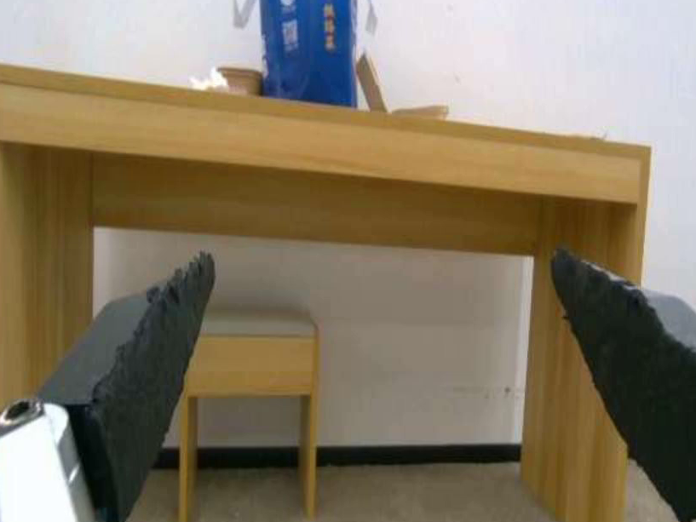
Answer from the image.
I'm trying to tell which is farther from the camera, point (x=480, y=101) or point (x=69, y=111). point (x=480, y=101)
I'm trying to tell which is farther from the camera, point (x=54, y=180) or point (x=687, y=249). point (x=687, y=249)
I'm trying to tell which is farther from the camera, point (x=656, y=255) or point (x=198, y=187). point (x=656, y=255)
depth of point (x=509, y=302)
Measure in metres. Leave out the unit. 1.38
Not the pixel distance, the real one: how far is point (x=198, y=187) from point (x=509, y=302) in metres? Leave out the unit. 1.01
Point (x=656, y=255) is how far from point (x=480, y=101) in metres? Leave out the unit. 0.77
